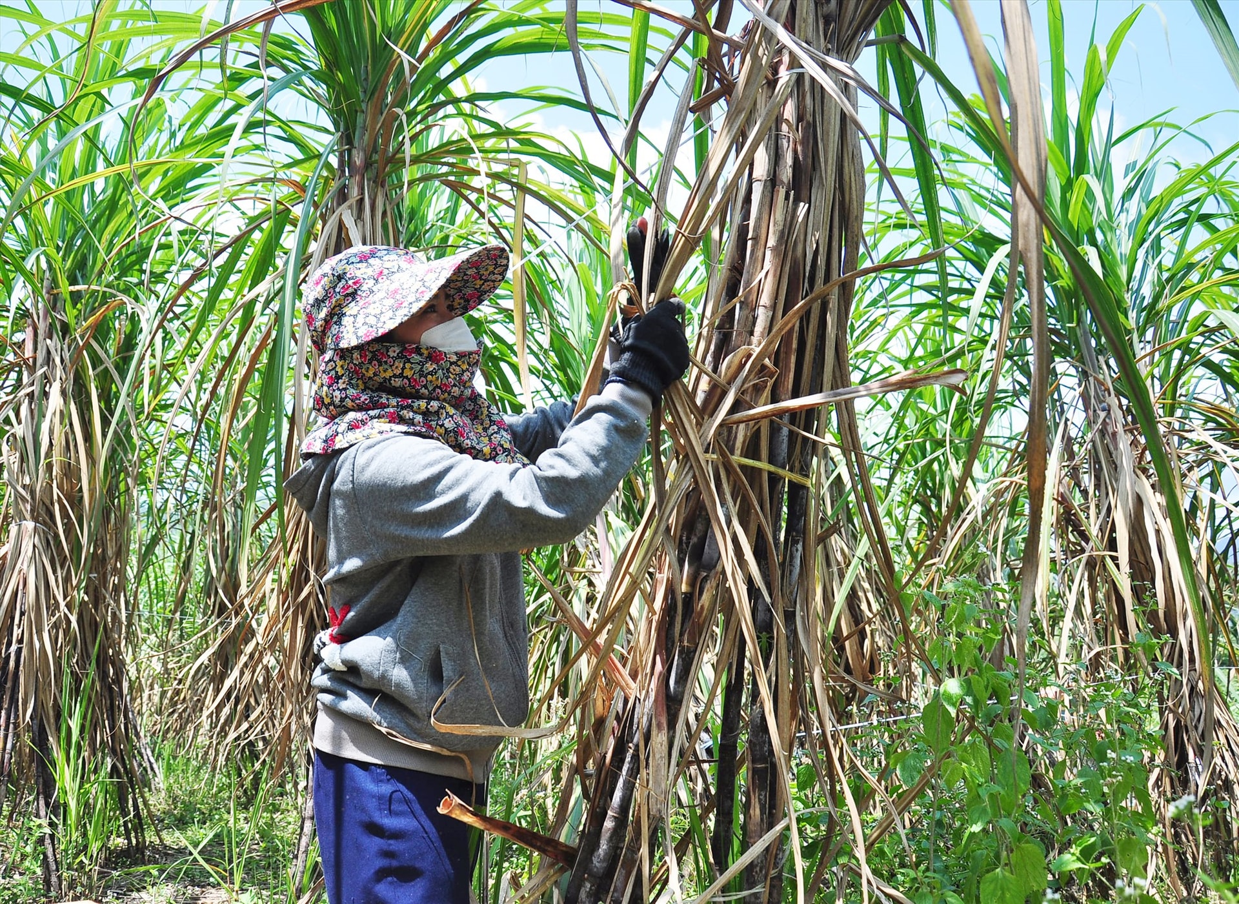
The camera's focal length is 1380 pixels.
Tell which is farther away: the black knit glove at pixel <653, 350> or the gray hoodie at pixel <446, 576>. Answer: the gray hoodie
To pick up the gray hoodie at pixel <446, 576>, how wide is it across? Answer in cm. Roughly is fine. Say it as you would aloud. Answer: forty-four centimetres
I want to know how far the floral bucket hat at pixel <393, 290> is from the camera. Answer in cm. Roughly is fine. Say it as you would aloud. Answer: two hundred twenty-two centimetres
